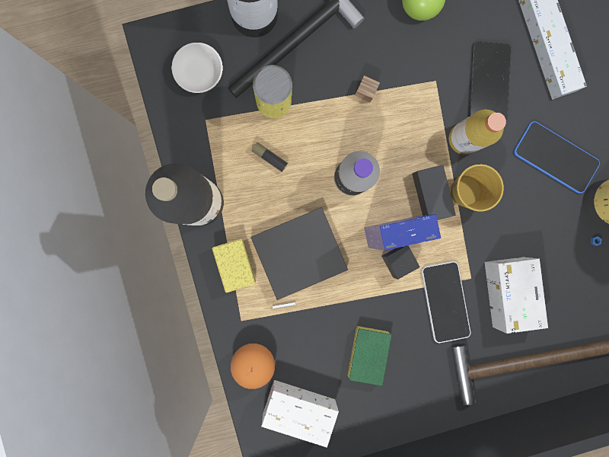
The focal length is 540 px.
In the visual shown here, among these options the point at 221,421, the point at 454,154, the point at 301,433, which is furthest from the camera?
the point at 221,421

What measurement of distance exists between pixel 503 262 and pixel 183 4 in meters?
1.374

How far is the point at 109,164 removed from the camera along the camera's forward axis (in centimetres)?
135.5

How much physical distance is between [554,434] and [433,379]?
221 millimetres

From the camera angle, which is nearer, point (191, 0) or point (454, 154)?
point (454, 154)

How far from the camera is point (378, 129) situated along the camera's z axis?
1.034m

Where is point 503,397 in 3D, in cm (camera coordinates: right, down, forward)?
(38.2, 32.4, 103.9)

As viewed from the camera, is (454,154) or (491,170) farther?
(454,154)

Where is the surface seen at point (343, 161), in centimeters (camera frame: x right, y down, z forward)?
(6.7, -11.3, 91.8)

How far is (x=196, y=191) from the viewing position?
2.520 ft

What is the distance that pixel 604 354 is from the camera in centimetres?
102.8

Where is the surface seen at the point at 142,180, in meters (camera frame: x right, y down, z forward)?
(-0.498, -0.149, 1.666)

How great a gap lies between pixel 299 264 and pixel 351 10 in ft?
1.584

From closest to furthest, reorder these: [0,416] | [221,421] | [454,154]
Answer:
[0,416] < [454,154] < [221,421]

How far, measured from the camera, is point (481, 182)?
1022 millimetres

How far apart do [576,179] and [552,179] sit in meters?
0.044

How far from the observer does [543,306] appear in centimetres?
97.4

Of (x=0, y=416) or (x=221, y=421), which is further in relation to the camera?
(x=221, y=421)

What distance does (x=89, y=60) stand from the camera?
1783 millimetres

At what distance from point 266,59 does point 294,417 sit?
2.130 feet

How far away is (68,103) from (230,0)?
49.1cm

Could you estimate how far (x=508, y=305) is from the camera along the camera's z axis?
972 millimetres

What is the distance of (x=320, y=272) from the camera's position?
100.2cm
